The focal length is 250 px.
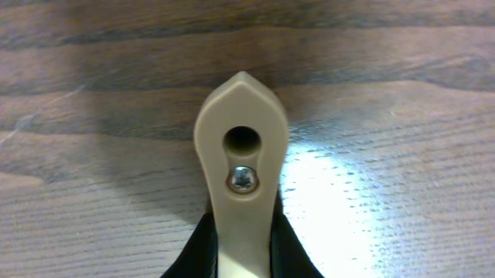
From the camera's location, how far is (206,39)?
7.0cm

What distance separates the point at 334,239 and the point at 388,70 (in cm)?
6.7

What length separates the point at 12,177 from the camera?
8.8 cm

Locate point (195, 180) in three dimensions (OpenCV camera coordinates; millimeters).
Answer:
(-19, 14, 89)

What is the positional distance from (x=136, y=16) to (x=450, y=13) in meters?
0.086

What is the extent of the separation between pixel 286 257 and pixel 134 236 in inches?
2.61

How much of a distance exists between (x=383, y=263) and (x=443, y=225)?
0.028 metres

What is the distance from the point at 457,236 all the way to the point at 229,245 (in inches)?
3.65

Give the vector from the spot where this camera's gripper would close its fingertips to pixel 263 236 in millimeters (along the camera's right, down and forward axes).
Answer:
(5, -2, -14)

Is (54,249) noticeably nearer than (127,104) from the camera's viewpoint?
No

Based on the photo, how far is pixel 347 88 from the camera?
76mm

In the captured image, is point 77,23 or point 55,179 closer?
point 77,23

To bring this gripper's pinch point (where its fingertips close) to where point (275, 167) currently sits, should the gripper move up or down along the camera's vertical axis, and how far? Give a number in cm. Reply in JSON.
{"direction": "up", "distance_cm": 2.6}

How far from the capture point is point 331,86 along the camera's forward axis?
76mm

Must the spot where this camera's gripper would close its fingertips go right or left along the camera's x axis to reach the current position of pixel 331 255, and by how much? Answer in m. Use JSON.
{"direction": "right", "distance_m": 0.036}

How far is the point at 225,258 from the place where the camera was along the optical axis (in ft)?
0.279

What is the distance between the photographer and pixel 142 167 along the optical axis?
0.285ft

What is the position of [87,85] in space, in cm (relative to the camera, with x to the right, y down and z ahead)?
(-4.9, -1.6, 7.5)

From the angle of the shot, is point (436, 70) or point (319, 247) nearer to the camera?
point (436, 70)

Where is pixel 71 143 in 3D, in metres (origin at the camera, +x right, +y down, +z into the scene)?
(-0.060, 0.001, 0.083)

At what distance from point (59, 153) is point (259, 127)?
0.070 meters

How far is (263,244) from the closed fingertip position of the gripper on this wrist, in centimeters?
1.4

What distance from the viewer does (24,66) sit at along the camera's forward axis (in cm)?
7.3

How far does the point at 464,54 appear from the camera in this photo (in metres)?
0.072

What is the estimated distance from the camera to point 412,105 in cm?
7.8
